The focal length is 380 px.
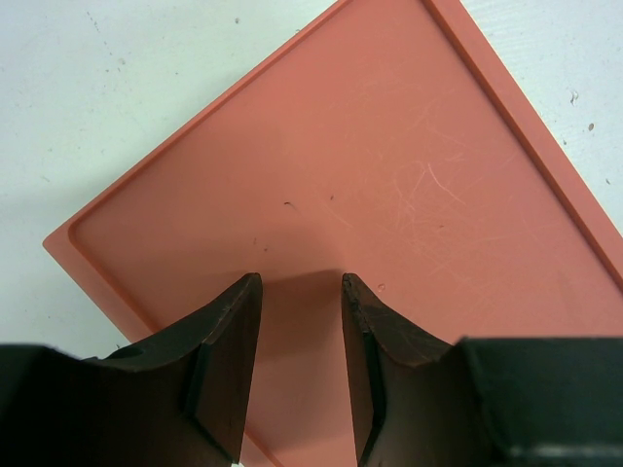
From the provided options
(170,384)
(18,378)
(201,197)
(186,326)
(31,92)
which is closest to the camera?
(18,378)

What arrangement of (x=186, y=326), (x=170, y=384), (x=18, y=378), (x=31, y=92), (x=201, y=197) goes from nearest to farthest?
1. (x=18, y=378)
2. (x=170, y=384)
3. (x=186, y=326)
4. (x=201, y=197)
5. (x=31, y=92)

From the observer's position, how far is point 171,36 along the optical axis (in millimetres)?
273

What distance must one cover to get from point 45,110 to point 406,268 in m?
0.279

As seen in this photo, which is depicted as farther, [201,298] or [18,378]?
[201,298]

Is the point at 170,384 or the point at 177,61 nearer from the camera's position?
the point at 170,384

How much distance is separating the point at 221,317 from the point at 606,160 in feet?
1.091

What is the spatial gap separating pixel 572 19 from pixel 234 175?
0.297 m

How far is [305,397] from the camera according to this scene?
15.6 cm

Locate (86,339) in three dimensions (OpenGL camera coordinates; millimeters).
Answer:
(-174, -79, -291)

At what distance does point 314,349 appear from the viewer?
15.4cm

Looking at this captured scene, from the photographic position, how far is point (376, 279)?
153 millimetres

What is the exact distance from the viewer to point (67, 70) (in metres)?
0.271

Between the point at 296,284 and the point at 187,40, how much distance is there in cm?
21.9

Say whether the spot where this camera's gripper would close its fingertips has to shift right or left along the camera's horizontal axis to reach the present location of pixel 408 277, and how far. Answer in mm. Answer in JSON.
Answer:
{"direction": "right", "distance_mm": 44}

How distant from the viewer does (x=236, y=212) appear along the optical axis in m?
0.147

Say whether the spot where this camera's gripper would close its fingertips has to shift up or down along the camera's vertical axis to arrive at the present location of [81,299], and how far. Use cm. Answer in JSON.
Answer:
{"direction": "down", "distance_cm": 3.1}

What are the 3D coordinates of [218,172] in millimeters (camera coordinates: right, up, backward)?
(-36, 24, -146)

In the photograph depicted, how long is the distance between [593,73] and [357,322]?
31.5 cm

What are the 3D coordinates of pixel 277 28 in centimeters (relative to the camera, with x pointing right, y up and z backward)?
(-2.6, 15.2, -27.8)

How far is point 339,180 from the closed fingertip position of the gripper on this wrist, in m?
0.041

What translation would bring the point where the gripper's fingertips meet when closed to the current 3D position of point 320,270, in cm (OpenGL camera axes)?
(0.9, 0.3, -0.2)

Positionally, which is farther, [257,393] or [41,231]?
[41,231]

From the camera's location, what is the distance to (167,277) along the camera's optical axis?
0.489 ft

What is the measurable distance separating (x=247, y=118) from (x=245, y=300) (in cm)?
7.0

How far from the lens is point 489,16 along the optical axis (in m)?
0.279

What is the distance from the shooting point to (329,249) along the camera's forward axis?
151mm
